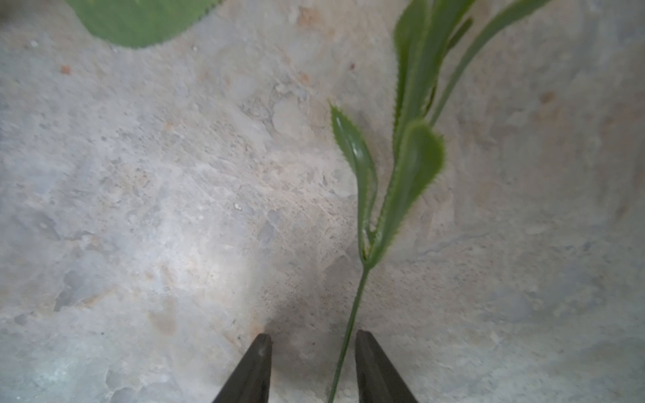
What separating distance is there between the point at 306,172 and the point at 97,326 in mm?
108

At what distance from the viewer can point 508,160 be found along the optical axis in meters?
0.091

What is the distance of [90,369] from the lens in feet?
0.324

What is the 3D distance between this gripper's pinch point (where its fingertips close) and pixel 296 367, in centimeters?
1.9

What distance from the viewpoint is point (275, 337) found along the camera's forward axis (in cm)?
9.8

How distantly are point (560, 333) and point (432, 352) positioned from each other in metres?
0.059

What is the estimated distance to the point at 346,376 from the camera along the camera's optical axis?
0.102 m

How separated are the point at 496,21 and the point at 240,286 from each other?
0.137 meters

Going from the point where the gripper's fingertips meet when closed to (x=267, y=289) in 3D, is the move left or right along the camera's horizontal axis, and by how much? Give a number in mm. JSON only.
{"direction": "left", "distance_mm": 21}

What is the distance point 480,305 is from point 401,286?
3.7cm

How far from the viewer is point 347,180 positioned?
0.090 meters

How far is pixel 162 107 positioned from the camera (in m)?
0.085

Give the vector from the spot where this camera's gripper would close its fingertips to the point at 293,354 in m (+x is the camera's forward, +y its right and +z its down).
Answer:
(0.004, -0.010, 0.010)

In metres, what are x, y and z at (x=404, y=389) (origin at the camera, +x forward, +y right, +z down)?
(0.064, 0.026, 0.048)

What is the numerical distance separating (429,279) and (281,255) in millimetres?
64

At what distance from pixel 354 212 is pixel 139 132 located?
8.7cm

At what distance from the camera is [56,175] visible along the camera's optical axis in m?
0.087

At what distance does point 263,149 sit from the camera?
88 millimetres

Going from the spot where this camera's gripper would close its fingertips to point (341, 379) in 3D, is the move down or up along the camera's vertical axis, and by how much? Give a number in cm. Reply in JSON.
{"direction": "down", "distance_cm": 2.1}

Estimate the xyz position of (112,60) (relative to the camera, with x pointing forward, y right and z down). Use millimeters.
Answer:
(83, -74, -51)

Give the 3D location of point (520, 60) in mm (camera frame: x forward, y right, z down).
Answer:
(86, 78, -52)

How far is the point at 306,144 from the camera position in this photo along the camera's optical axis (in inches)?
3.46
